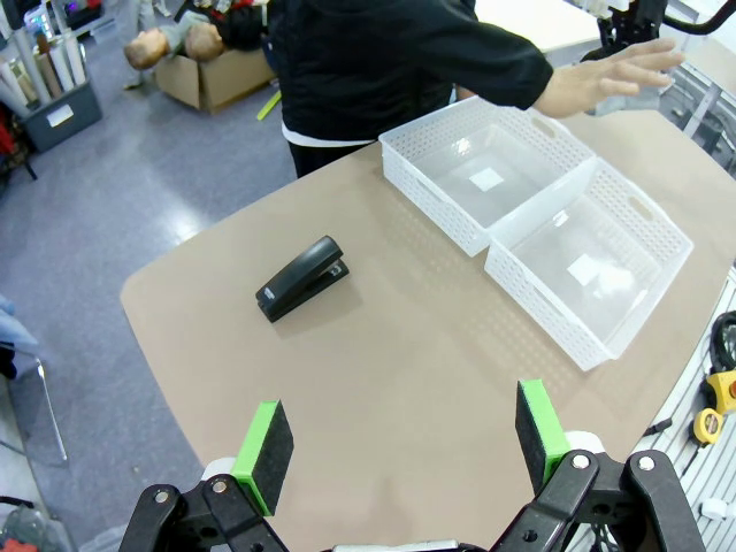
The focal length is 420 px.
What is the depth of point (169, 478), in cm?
115.3
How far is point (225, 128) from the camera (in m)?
2.051
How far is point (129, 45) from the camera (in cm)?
167.7
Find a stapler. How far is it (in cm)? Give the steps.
Location: (301, 277)
Edges: (262, 310), (341, 250)
Span in the image = sqrt((341 - 262)**2 + (310 - 250)**2) = 99 px
Physical span ~ 11.5 cm
Distance = focal length * physical span / span in the image = 420 * 11.5 / 99 = 48.8 cm
